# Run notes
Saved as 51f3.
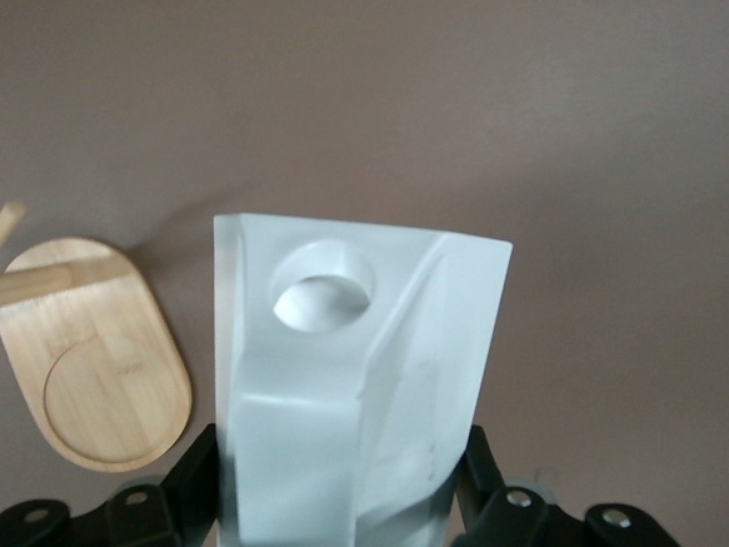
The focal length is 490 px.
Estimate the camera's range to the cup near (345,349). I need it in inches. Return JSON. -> {"estimate_in": 4.6}
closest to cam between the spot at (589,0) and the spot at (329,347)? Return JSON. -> {"estimate": "spot at (329,347)"}
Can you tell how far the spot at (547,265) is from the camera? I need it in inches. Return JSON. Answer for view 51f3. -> {"estimate_in": 18.6}
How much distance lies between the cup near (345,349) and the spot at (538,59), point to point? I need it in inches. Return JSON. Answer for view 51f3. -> {"estimate_in": 17.1}
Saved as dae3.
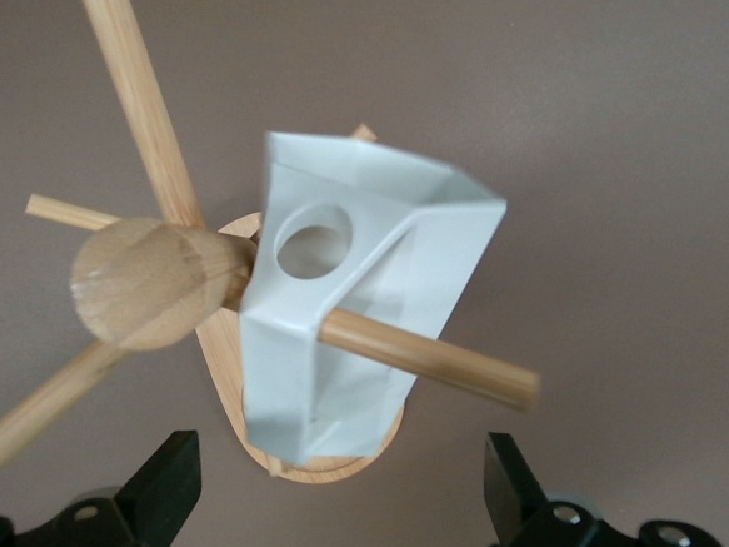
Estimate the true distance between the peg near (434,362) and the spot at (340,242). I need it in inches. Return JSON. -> {"estimate_in": 1.6}
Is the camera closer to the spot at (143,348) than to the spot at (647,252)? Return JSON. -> {"estimate": true}
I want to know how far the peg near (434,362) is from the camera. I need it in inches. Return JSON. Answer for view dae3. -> {"estimate_in": 4.4}
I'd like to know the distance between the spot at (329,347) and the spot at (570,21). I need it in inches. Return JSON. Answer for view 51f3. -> {"estimate_in": 18.3}
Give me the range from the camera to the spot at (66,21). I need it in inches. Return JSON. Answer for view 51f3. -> {"estimate_in": 16.3}
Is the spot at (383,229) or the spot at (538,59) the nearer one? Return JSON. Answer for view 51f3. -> {"estimate": "spot at (383,229)"}
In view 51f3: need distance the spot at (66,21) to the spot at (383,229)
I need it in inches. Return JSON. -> {"estimate_in": 17.0}
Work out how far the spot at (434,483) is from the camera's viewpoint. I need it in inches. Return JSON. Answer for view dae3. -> {"estimate_in": 16.0}
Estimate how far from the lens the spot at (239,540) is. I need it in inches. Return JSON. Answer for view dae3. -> {"estimate_in": 15.2}
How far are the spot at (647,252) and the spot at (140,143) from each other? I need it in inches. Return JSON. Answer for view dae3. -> {"estimate_in": 16.9}
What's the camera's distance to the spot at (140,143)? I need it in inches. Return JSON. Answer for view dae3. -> {"estimate_in": 4.7}
